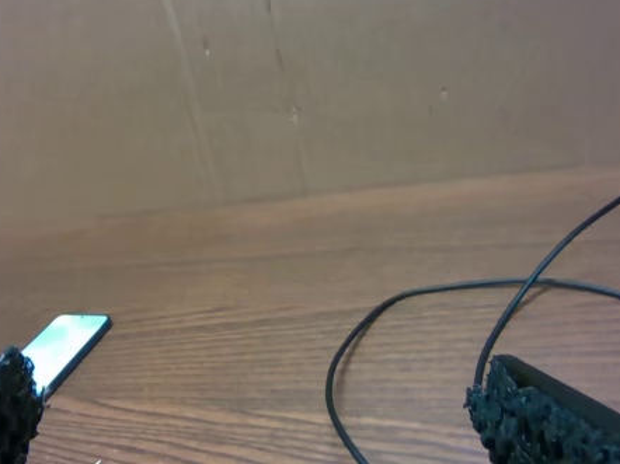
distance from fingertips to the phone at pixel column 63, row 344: 41.5cm
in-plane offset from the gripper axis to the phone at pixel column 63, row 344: left 20.1cm / down 23.4cm
